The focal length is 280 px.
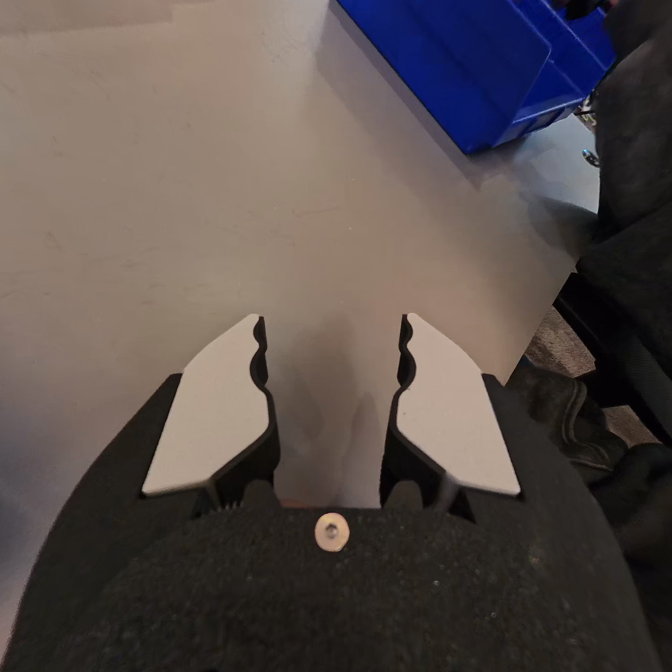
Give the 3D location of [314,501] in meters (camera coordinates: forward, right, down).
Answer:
(0.157, -0.012, 0.092)

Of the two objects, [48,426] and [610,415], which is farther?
[610,415]

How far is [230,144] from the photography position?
8.67 inches

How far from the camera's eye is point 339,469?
0.167 m

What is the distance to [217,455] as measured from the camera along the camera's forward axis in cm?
6.6

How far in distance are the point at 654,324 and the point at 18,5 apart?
0.558 meters

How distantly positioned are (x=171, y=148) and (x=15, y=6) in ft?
0.478

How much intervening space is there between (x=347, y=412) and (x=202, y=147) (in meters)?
0.220

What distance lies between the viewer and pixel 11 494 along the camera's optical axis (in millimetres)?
121

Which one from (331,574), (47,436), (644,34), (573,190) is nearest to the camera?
(331,574)

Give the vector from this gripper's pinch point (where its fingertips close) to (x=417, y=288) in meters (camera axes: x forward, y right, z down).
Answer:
(0.090, 0.069, -0.030)

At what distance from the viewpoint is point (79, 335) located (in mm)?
148

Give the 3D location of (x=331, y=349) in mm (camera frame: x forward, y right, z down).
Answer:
(191, -3, 9)

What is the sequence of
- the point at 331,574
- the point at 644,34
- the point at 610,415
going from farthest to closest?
the point at 610,415
the point at 644,34
the point at 331,574

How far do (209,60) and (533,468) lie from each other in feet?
1.166

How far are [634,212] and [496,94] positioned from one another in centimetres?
16.9

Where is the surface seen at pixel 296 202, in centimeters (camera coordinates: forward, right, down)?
(22.2, -3.1, -10.6)

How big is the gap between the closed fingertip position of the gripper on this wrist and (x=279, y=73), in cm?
27.2

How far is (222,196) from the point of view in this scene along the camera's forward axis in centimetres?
20.3

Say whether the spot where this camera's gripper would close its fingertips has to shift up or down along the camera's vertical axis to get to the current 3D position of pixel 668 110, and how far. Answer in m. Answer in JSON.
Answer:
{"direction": "up", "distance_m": 0.164}

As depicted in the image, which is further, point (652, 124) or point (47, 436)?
point (652, 124)

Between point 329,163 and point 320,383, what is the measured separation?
0.637 feet

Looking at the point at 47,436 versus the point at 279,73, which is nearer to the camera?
the point at 47,436

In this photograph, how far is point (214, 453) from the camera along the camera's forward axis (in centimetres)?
6.6

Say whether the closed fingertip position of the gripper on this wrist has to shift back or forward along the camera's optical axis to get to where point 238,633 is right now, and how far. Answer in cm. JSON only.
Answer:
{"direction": "back", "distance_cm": 10.4}

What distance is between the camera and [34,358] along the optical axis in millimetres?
138

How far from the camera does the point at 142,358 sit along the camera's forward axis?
15.3cm
